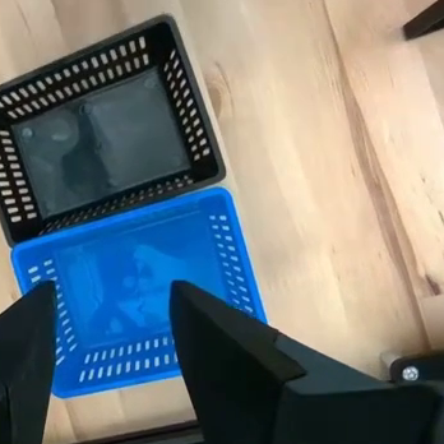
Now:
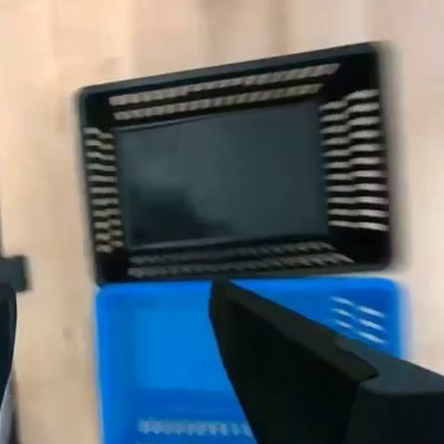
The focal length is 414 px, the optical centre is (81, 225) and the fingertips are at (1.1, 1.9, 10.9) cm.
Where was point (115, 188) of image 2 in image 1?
[19, 172]
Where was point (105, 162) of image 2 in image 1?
[2, 153]
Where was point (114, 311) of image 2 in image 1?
[28, 264]
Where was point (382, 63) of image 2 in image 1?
[171, 29]
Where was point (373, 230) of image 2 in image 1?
[207, 154]
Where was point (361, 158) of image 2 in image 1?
[188, 102]
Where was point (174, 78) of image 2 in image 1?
[35, 74]
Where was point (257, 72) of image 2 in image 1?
[96, 54]
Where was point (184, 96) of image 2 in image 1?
[53, 85]
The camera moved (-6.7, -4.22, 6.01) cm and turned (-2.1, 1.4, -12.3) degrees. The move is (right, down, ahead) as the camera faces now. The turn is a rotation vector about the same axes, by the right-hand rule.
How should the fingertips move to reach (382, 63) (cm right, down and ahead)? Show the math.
Same point in image 1: (171, 29)
Lens distortion: small
Without the rotation = (171, 29) rotated by (2.1, -1.4, 12.3) degrees = (204, 35)
Disparity in x = 204 - 382 = -178 px
Pixels from centre = 204 - 81 = 123 px
Depth = (focal length × move right - pixels from centre × move ahead) / disparity = (414 × (-6.7) - 123 × 6.01) / (-178) = (-2773.8 - 739.23) / (-178) = -3513.03 / (-178) = 19.7 cm
Right of the camera ≈ 14.5 cm
Down from the camera ≈ -7.8 cm
From the fingertips = (right, down, depth) - fingertips = (14.5, -7.8, 19.7) - (1.1, 1.9, 10.9) = (13.4, -9.7, 8.8) cm
If I closed now, would that point be between the fingertips? no
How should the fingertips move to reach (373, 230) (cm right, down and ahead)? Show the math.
Same point in image 1: (207, 154)
Lens distortion: small
Without the rotation = (207, 154) rotated by (2.1, -1.4, 12.3) degrees = (211, 166)
Disparity in x = 211 - 373 = -162 px
Pixels from centre = 211 - 81 = 130 px
Depth = (focal length × move right - pixels from centre × move ahead) / disparity = (414 × (-6.7) - 130 × 6.01) / (-162) = (-2773.8 - 781.3) / (-162) = -3555.1 / (-162) = 21.9 cm
Right of the camera ≈ 15.6 cm
Down from the camera ≈ 0.3 cm
From the fingertips = (right, down, depth) - fingertips = (15.6, 0.3, 21.9) - (1.1, 1.9, 10.9) = (14.5, -1.6, 11.0) cm
If I closed now, would that point be between the fingertips? no
